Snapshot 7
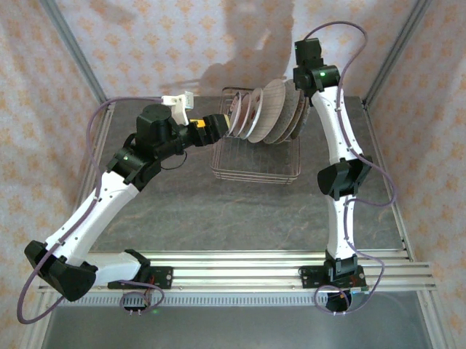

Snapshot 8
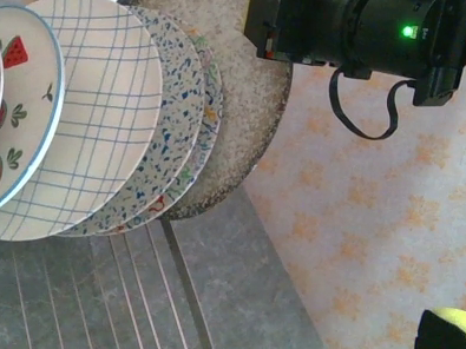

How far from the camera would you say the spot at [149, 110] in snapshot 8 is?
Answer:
Roughly 396 mm.
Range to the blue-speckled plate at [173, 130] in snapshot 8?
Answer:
About 433 mm.
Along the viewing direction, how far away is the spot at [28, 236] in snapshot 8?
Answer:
About 386 mm from the camera.
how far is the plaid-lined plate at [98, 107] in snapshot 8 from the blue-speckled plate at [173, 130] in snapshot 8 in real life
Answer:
approx 73 mm
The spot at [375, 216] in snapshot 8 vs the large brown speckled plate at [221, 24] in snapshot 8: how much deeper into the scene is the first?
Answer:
Around 319 mm deeper.
